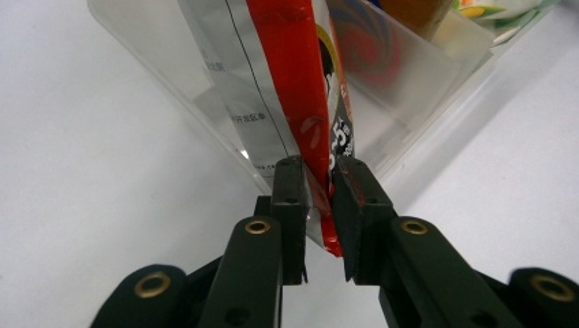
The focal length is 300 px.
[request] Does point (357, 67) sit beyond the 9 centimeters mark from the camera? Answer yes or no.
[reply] yes
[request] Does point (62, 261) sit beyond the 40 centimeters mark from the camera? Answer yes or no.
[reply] no
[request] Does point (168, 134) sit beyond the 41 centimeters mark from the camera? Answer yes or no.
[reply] no
